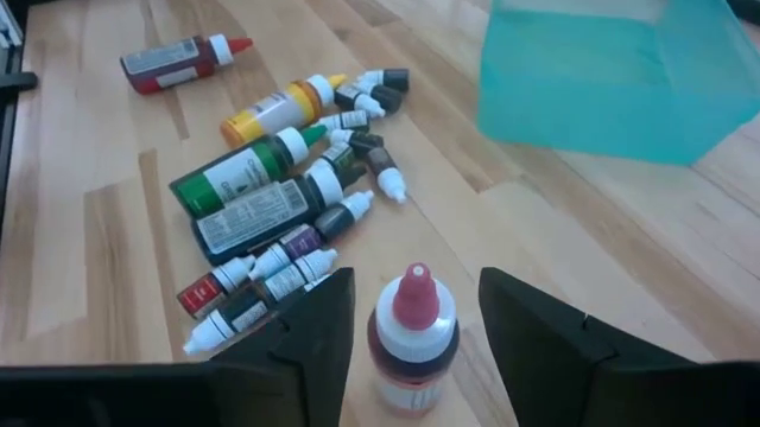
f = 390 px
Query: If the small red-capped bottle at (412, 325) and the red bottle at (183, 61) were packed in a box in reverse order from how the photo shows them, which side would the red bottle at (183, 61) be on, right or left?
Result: Right
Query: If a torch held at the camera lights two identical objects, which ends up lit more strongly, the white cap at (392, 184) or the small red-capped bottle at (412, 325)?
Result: The small red-capped bottle
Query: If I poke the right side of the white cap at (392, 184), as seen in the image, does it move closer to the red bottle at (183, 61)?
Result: Yes
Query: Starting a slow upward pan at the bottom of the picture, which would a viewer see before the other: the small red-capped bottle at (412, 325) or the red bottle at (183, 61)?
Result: The small red-capped bottle
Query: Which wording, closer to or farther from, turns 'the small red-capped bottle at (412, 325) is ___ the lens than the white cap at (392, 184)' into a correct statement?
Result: Closer to
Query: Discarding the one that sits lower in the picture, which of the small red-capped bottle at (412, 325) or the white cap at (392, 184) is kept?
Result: The white cap
